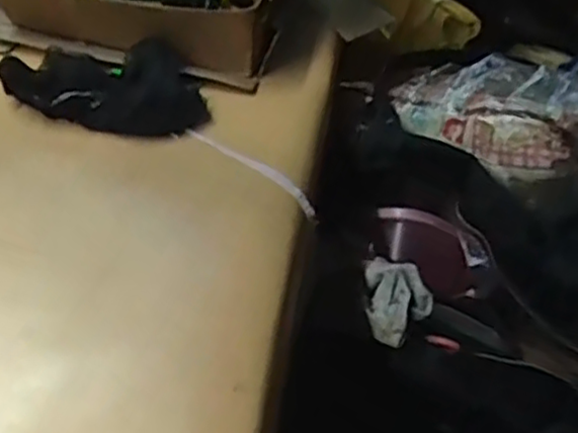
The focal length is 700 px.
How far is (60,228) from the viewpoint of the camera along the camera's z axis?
1.391 feet

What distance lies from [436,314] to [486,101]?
19.1 centimetres

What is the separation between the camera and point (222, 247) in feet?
1.39

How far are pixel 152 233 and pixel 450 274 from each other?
310mm

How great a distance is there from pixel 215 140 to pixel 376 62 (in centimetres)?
25.1

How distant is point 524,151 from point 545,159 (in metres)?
0.02

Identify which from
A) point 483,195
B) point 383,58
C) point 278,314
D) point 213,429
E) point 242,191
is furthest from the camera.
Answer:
point 383,58

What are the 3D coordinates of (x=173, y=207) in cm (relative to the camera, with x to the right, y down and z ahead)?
(-7.3, -0.5, 44.3)

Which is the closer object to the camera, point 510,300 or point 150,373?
point 150,373

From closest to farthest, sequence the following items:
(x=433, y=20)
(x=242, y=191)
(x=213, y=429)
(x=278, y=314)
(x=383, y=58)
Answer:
(x=213, y=429), (x=278, y=314), (x=242, y=191), (x=383, y=58), (x=433, y=20)

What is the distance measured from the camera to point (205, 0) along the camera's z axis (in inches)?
21.22

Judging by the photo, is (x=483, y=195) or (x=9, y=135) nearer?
(x=9, y=135)

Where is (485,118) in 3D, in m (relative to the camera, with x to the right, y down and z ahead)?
(0.164, -0.082, 0.599)

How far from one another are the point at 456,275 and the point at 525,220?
3.12 inches

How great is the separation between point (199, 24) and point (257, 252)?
21.2 cm

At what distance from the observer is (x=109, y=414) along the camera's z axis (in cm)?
33.4

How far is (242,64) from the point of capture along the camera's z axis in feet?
1.86

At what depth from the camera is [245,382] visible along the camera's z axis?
14.26 inches

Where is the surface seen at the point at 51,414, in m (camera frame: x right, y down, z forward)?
(-0.113, 0.094, 0.329)

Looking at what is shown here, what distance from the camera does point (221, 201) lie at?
1.492 ft

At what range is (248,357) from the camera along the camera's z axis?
0.37m

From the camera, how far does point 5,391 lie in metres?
0.34
